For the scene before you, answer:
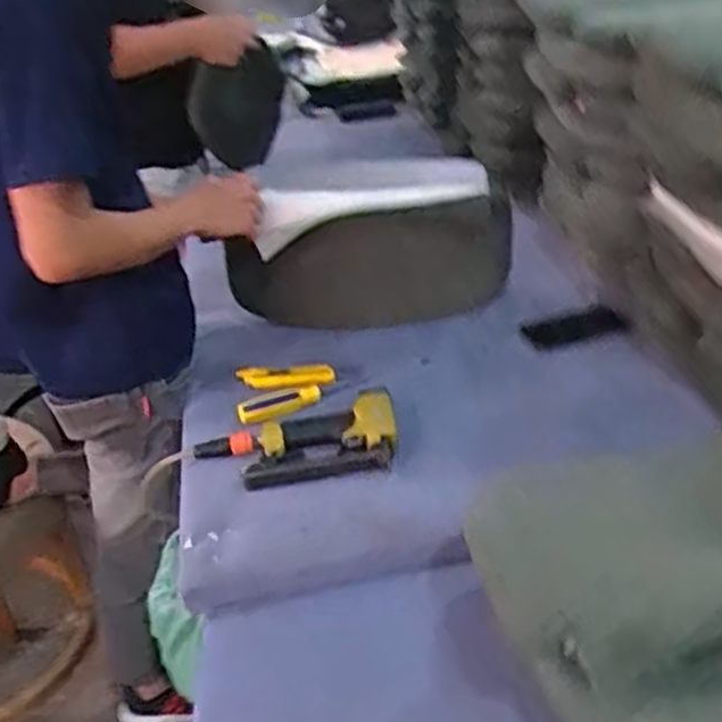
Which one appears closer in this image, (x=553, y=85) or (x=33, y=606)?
(x=553, y=85)

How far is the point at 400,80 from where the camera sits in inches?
89.64

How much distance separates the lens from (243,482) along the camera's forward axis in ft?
3.492

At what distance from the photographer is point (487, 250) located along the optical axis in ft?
4.386

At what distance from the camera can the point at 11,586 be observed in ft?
6.269

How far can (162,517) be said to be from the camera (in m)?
1.304

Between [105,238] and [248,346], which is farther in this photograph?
[248,346]

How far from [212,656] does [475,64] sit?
1410mm

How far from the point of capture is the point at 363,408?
3.605 feet

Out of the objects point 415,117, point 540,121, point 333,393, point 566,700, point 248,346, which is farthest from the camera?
point 415,117

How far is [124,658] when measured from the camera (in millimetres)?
1571

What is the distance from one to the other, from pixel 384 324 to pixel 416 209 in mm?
205

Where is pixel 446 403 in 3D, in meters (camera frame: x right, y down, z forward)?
(0.117, 0.057, 1.145)

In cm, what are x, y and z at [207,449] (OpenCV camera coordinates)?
(-19.8, 11.5, 110.6)

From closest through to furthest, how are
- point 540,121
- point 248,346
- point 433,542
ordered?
point 433,542
point 248,346
point 540,121

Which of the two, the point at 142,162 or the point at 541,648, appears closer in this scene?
the point at 541,648

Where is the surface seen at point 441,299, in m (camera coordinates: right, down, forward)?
(0.134, -0.102, 1.390)

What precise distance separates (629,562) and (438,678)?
23.9 centimetres

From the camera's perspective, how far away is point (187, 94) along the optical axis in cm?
167.8

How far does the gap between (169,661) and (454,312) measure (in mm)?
696

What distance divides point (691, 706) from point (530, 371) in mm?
641

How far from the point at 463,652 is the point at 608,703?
20.8 cm

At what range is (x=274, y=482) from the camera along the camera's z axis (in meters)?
1.052
